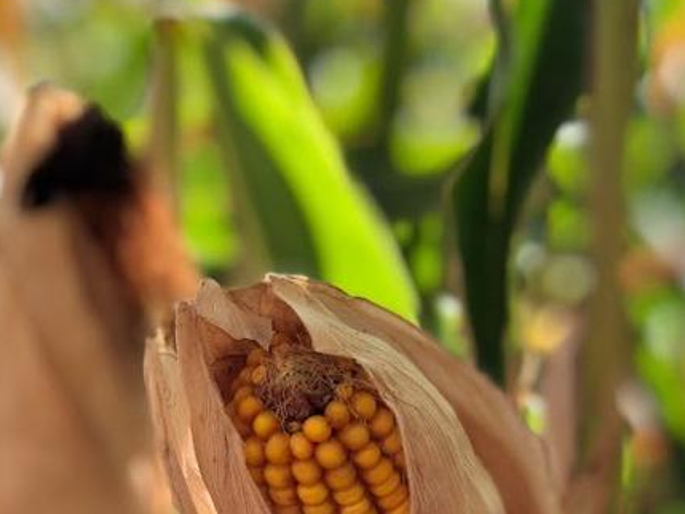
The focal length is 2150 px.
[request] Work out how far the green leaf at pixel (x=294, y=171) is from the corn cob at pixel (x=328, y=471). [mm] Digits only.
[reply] 187
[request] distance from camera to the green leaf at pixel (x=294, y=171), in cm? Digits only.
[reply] 72.7
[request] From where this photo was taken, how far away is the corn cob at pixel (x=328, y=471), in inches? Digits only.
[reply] 22.4
